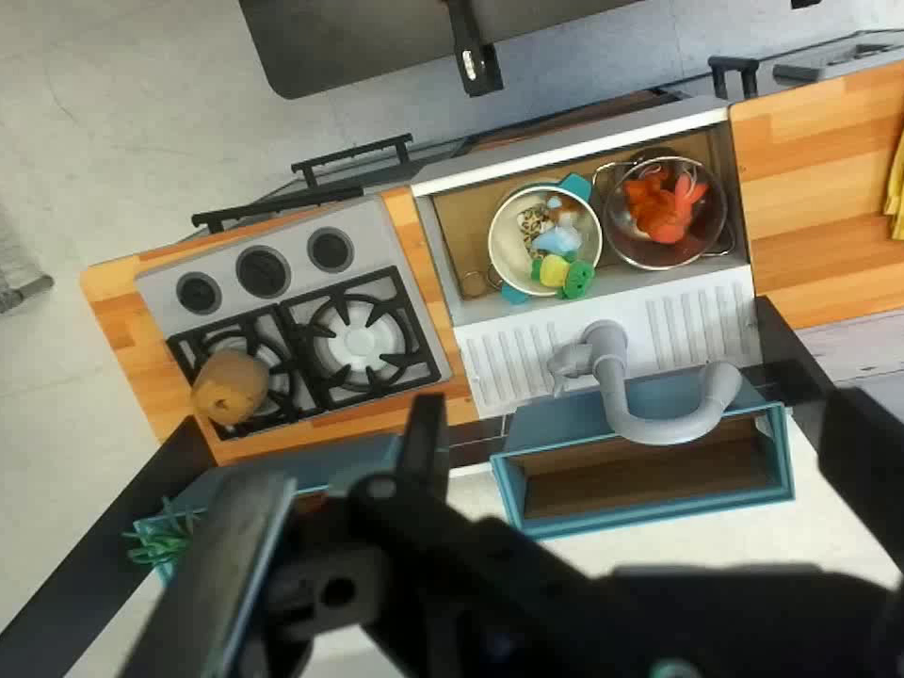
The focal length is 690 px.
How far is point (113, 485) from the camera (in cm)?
161.7
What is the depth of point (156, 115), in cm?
127.4
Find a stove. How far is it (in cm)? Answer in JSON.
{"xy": [300, 298], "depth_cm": 75.7}
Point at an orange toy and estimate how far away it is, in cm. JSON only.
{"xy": [660, 208], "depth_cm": 75.5}
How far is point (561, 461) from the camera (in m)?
0.79
